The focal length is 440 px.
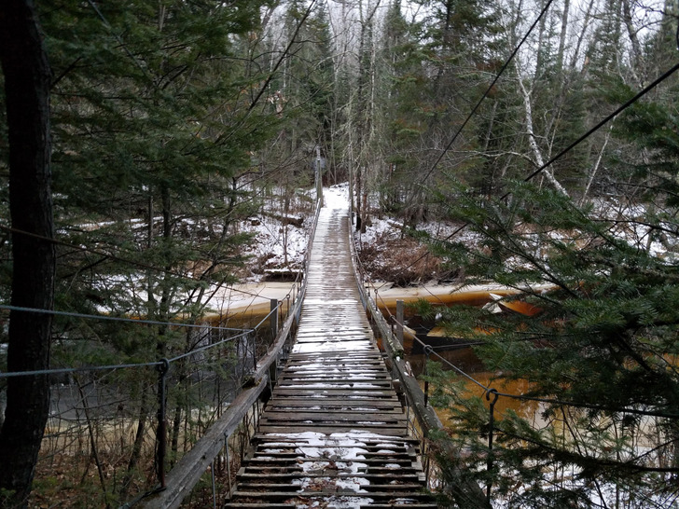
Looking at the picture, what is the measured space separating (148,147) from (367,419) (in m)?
3.54

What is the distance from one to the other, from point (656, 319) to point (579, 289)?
0.65 metres

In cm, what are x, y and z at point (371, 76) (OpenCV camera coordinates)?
(139, -765, 1909)

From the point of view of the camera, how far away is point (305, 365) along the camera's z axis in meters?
6.77

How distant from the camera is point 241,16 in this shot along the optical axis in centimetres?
370

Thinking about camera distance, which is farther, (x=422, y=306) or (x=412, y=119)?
(x=412, y=119)

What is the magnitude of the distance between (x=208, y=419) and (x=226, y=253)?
281 cm

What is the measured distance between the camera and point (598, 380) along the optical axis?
1845 millimetres

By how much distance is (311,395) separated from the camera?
5.62 meters

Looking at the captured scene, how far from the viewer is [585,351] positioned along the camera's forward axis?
6.57ft

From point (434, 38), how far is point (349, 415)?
1584 cm

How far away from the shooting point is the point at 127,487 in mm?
5207

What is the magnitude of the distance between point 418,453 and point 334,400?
156 cm

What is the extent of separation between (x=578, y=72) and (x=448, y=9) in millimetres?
5121

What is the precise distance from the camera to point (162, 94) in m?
3.34

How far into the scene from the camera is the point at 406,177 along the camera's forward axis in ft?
65.9

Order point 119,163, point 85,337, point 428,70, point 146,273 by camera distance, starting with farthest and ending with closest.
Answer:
point 428,70 > point 146,273 > point 85,337 > point 119,163

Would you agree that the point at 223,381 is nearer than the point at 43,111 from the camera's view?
No

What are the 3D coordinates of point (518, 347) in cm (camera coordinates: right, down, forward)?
(76, 40, 190)

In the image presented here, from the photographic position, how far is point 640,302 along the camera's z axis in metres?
1.49

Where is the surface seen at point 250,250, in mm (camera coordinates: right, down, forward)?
(-4349, -205, 21641)

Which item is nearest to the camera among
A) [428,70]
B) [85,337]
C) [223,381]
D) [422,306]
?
[422,306]

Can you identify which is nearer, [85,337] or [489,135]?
[85,337]
